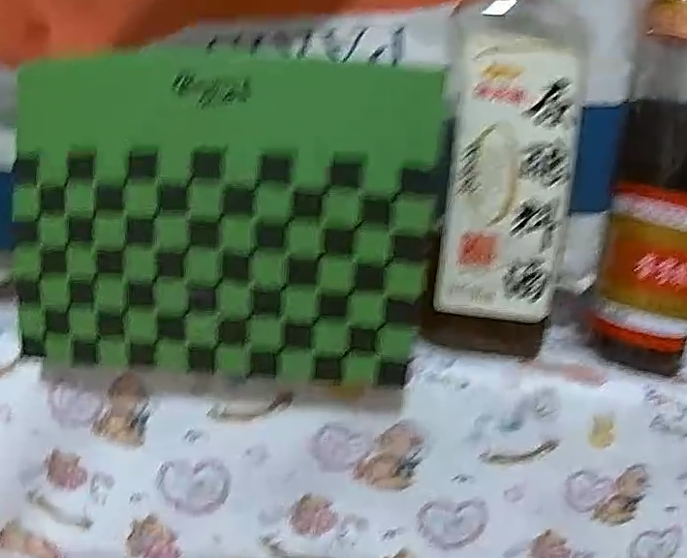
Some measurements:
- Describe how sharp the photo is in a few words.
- Blurry, with soft details
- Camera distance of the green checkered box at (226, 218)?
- 230 mm.
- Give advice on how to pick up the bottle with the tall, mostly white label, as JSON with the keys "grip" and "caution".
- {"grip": "close gently around the sides of the bottle and keep it upright", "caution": "avoid knocking the objects on either side"}
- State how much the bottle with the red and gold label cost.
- The photo can't tell me what that bottle cost.
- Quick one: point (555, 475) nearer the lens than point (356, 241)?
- No.
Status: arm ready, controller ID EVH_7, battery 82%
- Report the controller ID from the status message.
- EVH_7
